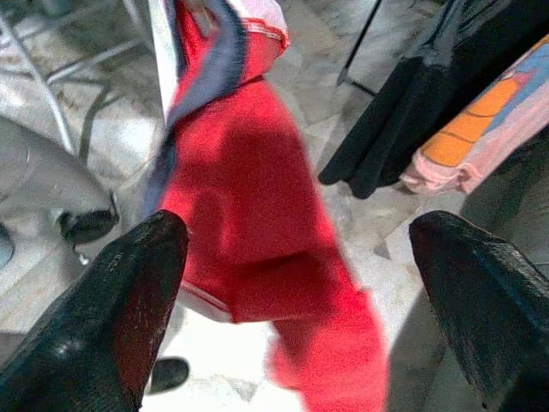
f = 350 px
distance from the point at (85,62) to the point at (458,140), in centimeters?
99.9 cm
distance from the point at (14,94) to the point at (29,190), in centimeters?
85.4 cm
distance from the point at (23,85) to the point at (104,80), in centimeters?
23.6 cm
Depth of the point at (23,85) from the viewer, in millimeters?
1050 mm
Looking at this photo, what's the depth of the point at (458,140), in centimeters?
55.7 cm
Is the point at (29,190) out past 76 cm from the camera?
no
